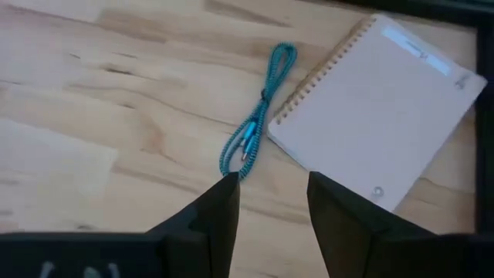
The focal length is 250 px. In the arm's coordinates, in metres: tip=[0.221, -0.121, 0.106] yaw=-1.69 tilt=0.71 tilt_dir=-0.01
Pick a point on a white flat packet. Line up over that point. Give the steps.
White flat packet: at (370, 116)
Going straight down, the gripper lands at: (273, 206)
Offset right in the picture ≈ 0.091 m
Offset up in the picture ≈ 0.079 m
Picture right, in the arm's axes = (cos(yaw), sin(yaw)) = (cos(-1.69), sin(-1.69)) = (-0.119, -0.993)
Picture up, in the arm's axes = (-sin(yaw), cos(yaw)) = (0.993, -0.119)
Move = offset right × picture right + offset up × picture up = 0.091 × (-0.119, -0.993) + 0.079 × (0.993, -0.119) = (0.068, -0.100) m
Target = tip + move = (0.221, -0.121) + (0.068, -0.100) = (0.289, -0.221) m
Distance to move = √(0.068² + (-0.100)²) = 0.121 m
Lined up before moving (within 0.02 m)? 0.121 ≥ 0.02, so no
